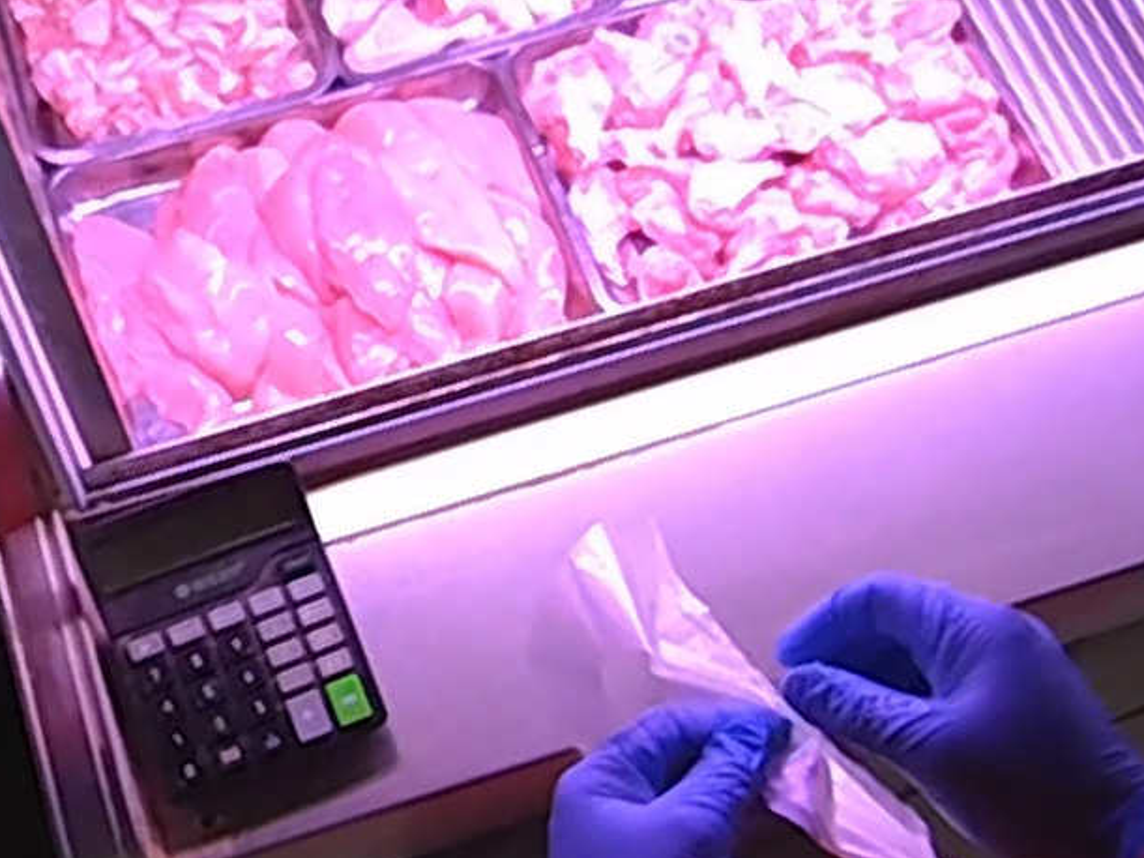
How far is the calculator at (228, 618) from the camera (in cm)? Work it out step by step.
Edge pixels: (110, 516), (215, 807)
Physical size ≈ 15.8 cm
Apparent size = √((215 − 110)² + (807 − 516)²) = 309 px
Focal length ≈ 1390 px
Depth = focal length × physical size ÷ apparent size = 1390 × 15.8 ÷ 309 = 71.1 cm
